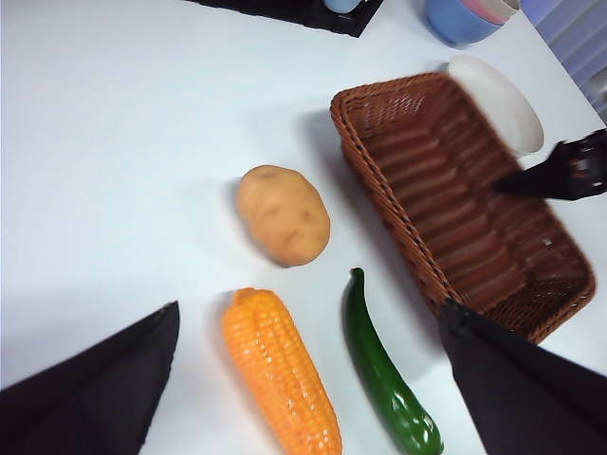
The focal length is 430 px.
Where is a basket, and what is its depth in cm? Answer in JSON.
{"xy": [455, 190], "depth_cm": 50.9}
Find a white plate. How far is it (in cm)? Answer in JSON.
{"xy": [498, 100], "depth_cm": 74.9}
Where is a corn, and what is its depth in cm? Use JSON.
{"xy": [280, 374], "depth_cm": 28.1}
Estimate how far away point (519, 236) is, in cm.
47.1
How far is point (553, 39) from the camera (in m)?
1.14
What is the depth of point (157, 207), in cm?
35.5
